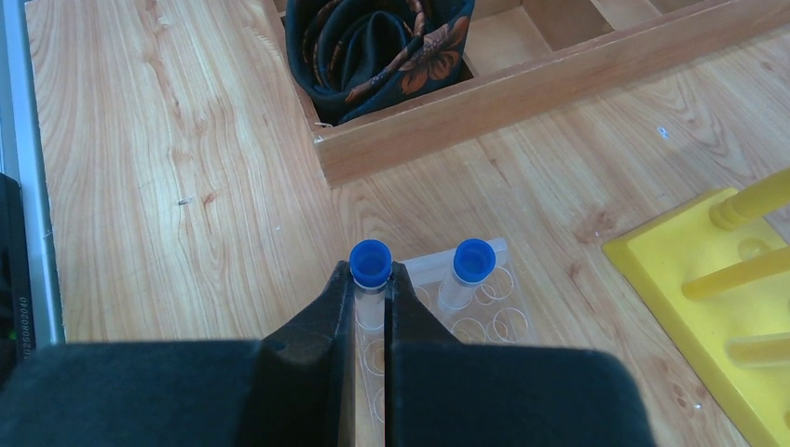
Input: In the real world, how wide is the round blue cap at [371, 258]? Measure in m.
Output: 0.012 metres
